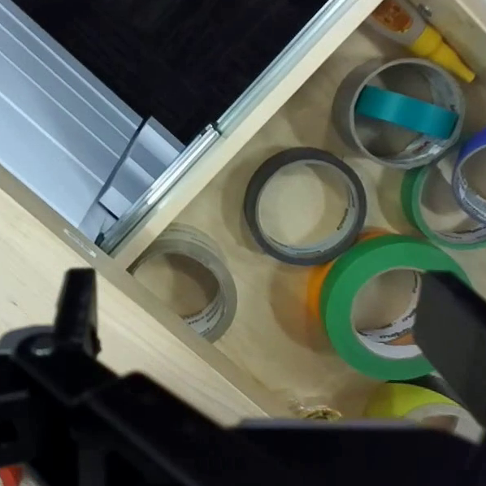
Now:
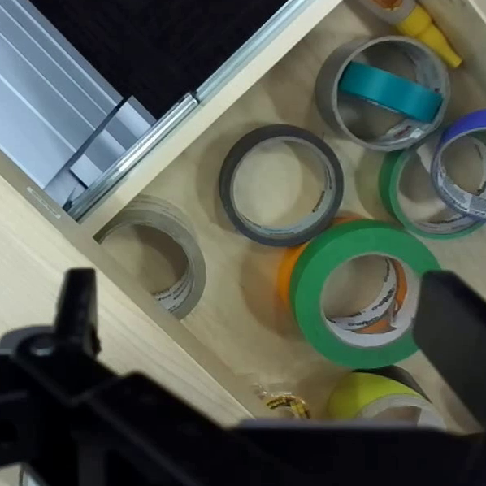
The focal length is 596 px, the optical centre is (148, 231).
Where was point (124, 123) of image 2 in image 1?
[147, 147]
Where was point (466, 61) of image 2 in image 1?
[479, 75]
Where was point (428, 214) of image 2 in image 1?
[452, 225]
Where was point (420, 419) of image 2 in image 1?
[455, 427]
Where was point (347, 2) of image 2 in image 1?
[359, 29]
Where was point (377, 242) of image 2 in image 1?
[404, 256]
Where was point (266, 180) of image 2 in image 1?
[290, 202]
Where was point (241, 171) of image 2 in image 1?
[265, 194]
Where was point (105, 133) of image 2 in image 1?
[130, 161]
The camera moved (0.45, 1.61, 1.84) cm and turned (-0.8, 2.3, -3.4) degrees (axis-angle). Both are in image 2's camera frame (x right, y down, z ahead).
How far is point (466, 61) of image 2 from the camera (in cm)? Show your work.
Match in image 1: (479, 75)
Lens distortion: small
Corrected for the turn = (479, 75) rotated by (0.8, -2.3, 3.4) degrees = (458, 88)
Shift in y = 88 - 61 = 27 px
Pixels from centre = 88 - 231 = -143 px
Depth = (focal length · move down - pixels from centre · move ahead) / shift = (596 · 1.61 - (-143) · 1.84) / 27 = (959.56 - (-263.12)) / 27 = 1222.68 / 27 = 45.3 cm
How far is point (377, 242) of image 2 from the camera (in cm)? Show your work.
Match in image 1: (404, 256)
Lens distortion: small
Corrected for the turn = (404, 256) rotated by (0.8, -2.3, 3.4) degrees = (374, 262)
Shift in y = 262 - 242 = 20 px
Pixels from centre = 262 - 231 = 31 px
Depth = (focal length · move down - pixels from centre · move ahead) / shift = (596 · 1.61 - 31 · 1.84) / 20 = (959.56 - 57.04) / 20 = 902.52 / 20 = 45.1 cm
